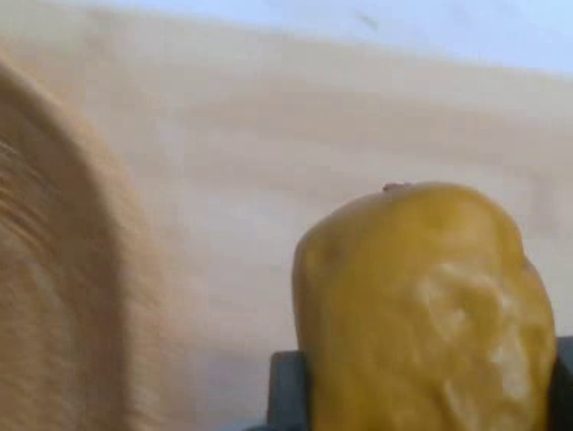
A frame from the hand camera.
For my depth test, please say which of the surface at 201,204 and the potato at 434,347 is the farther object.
surface at 201,204
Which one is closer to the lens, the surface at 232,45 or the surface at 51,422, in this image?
surface at 51,422
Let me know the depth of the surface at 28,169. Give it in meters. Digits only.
0.350
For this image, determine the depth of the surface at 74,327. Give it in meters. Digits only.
0.351
